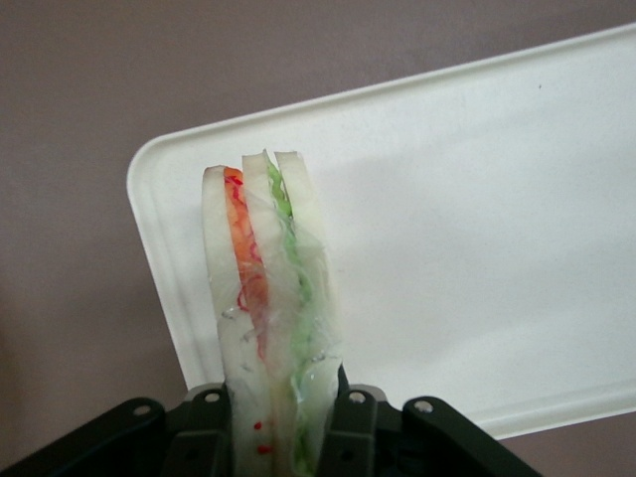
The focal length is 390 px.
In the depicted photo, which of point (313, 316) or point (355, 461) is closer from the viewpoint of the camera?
point (355, 461)

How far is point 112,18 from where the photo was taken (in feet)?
0.82

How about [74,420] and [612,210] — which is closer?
[612,210]

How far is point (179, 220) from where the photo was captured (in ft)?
0.87

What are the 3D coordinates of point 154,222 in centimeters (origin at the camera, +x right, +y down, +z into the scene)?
(-11.5, -1.5, 26.6)

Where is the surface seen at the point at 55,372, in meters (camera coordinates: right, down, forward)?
(-0.200, 0.097, 0.288)

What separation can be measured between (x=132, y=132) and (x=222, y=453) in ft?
0.77

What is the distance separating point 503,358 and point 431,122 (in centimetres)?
18.0

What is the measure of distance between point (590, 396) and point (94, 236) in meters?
0.39

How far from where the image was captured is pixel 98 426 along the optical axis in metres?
0.10

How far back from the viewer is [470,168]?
0.867 ft

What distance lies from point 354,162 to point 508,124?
0.353 ft

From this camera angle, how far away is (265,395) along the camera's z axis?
0.390 ft

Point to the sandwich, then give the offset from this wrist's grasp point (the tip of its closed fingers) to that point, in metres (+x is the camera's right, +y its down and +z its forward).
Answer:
[268, 298], offset (-0.005, -0.034, -0.036)

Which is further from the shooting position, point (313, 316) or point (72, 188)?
point (72, 188)

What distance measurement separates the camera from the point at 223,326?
12.7 cm

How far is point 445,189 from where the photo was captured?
0.27 meters

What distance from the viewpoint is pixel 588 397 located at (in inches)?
11.49

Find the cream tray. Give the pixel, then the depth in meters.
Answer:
(477,248), 0.273 meters
